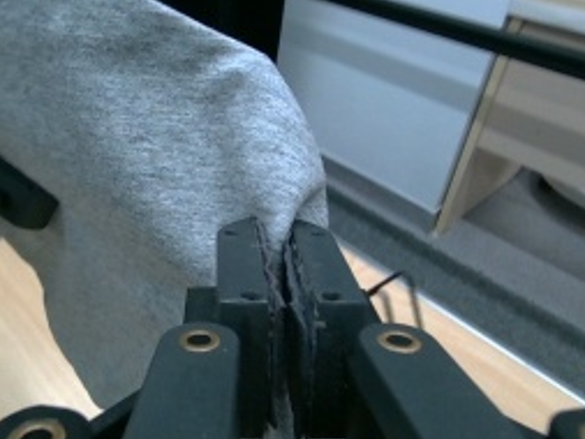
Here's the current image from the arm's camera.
Query: What is the true 3D distance from point [262, 130] to point [523, 280] in meters? Tell me briefly.
Result: They're about 1.57 m apart.
Query: Estimate depth: point [262, 130]. (in meters) Tell me briefly.
Result: Around 0.12 m.
Query: Tell me the distance between the camera and point [579, 204]. (in meters) Tell me briefly.
Result: Somewhere near 1.80 m.
Query: What's the depth to point [539, 336] in meters? Tell me briefly.
Result: Depth: 1.37 m.
Query: Depth comparison between point [262, 243] and point [195, 181]: which is farther? Tell me briefly.
Result: The more distant is point [195, 181].
